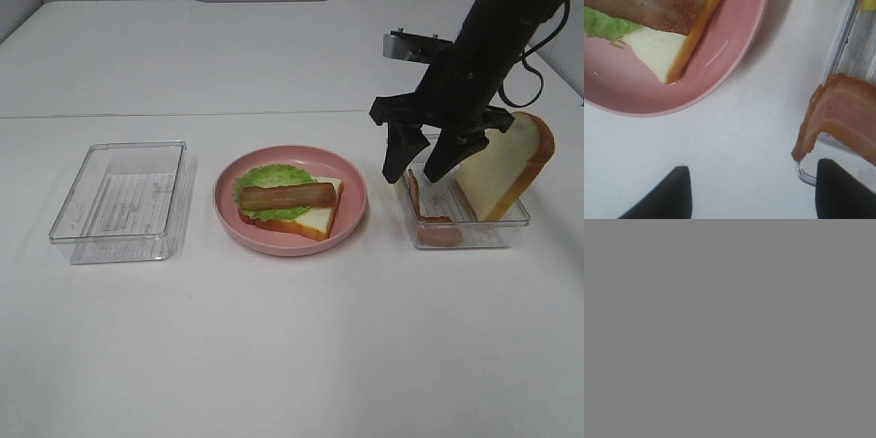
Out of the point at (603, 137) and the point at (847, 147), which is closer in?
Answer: the point at (847, 147)
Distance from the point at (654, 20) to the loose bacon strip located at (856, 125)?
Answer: roughly 0.146 m
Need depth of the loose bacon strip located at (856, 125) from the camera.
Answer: roughly 0.189 m
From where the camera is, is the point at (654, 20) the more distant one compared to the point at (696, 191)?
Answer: no
